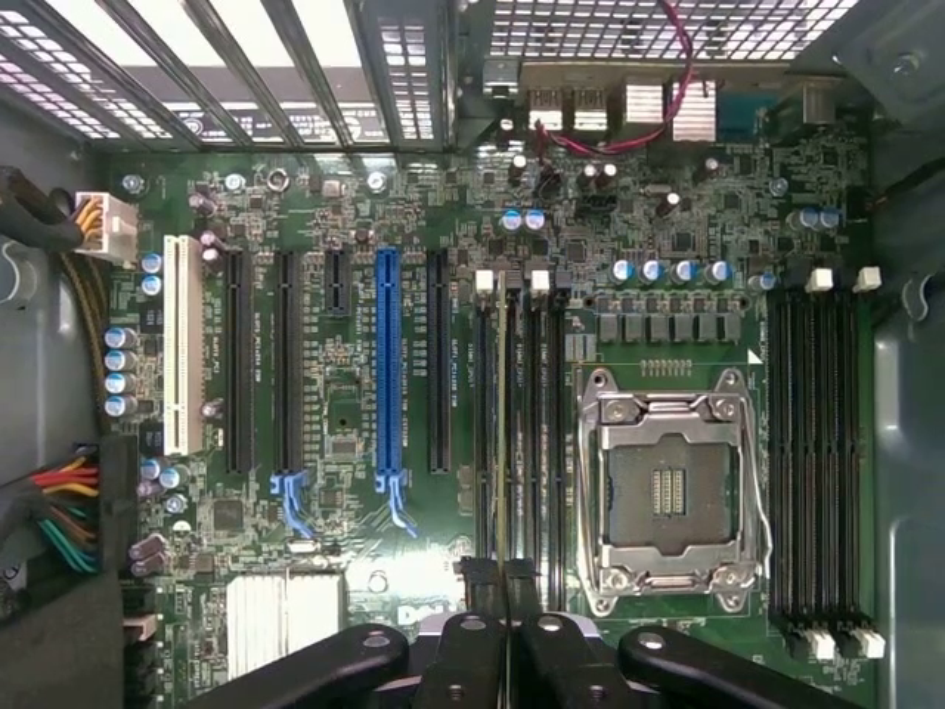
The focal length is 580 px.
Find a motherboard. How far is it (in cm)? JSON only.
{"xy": [402, 365], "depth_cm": 24.0}
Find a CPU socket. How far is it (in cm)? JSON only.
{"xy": [668, 491], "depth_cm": 24.1}
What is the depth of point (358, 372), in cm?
24.0
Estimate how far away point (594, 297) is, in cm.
24.3
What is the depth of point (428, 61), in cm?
17.0
